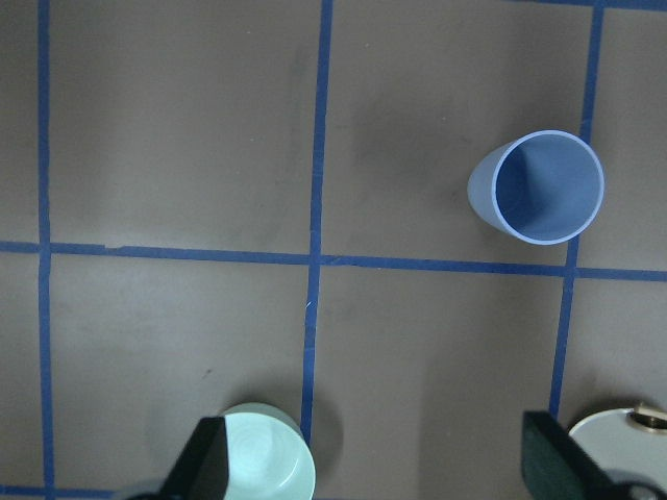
How far apart, point to point, are the spot at (557,105) and the spot at (462,477), in cm? No need to be exact.
Answer:
36 centimetres.
Checking: how far is the spot at (462,477) from my camera right now, in cm? No need to be exact.
Answer:
47 centimetres.
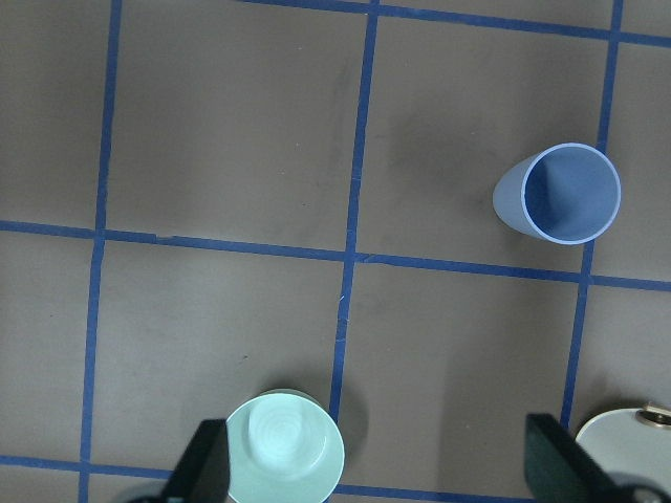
How far apart, point to point, are the spot at (216,452) and the spot at (179,93), in cm? No need to be exact.
Answer:
41 centimetres.
Checking: how far is the spot at (37,181) from my camera right now, in cm? No need to be exact.
Answer:
47 centimetres.
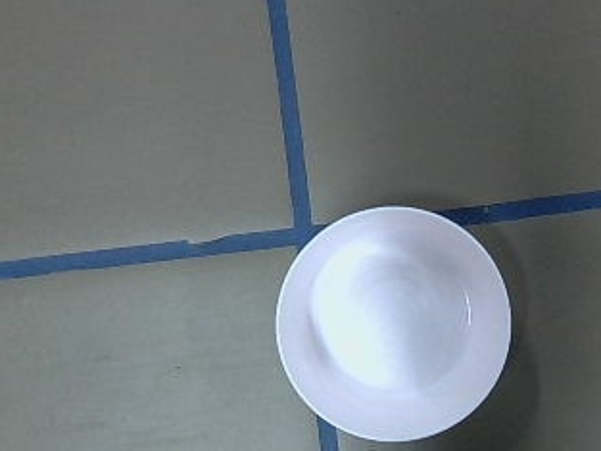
How far apart, point to point, are the spot at (194,114) and the spot at (446,210), in cm? No need to be exact.
Answer:
15 centimetres.
Checking: how far is the spot at (269,279) from my camera right now, in cm? No need to be exact.
Answer:
50 centimetres.
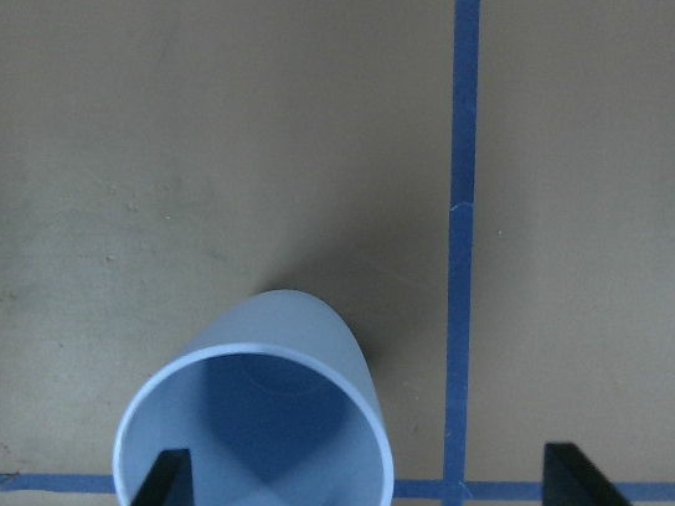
How far apart, point to point, are the spot at (635,306) and the spot at (140,52), in cm? No need to be exact.
Answer:
24 centimetres.
Checking: how far is the spot at (112,440) from my camera right now, in cm? No need to be exact.
Answer:
27 centimetres.
